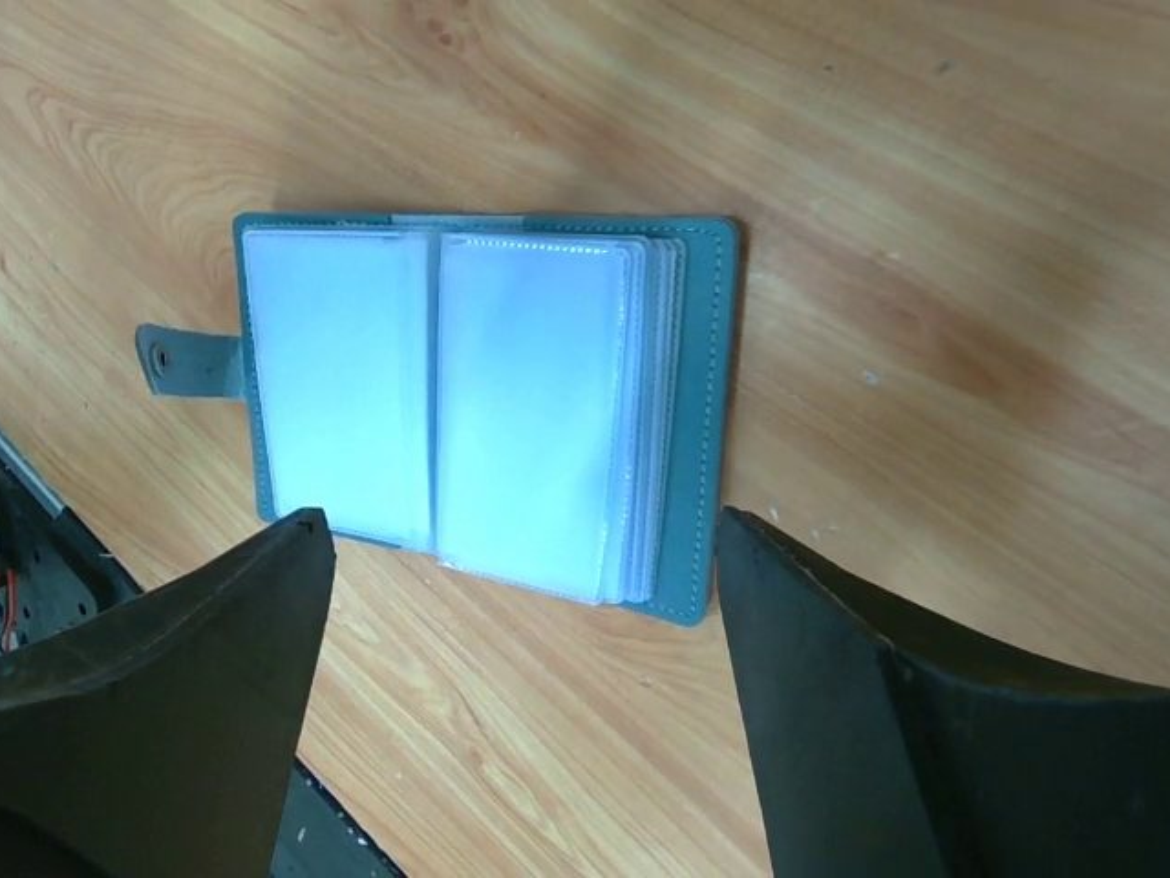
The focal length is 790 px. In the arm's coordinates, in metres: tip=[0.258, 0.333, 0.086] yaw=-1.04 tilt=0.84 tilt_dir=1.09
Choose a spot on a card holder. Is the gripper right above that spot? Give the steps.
Card holder: pixel (479, 357)
Spot straight below the gripper: (625, 464)
Offset right in the image ≈ -0.041 m
Offset up in the image ≈ 0.027 m
Image right, in the arm's axes = (cos(yaw), sin(yaw)) = (cos(-1.04), sin(-1.04)) = (0.506, -0.862)
Image up, in the arm's axes = (-sin(yaw), cos(yaw)) = (0.862, 0.506)
Move = offset right × image right + offset up × image up = -0.041 × (0.506, -0.862) + 0.027 × (0.862, 0.506) = (0.003, 0.049) m
Target = tip + move = (0.258, 0.333) + (0.003, 0.049) = (0.261, 0.382) m
Distance to move = √(0.003² + 0.049²) = 0.049 m
Lined up (within 0.02 m)? 0.049 ≥ 0.02, so no
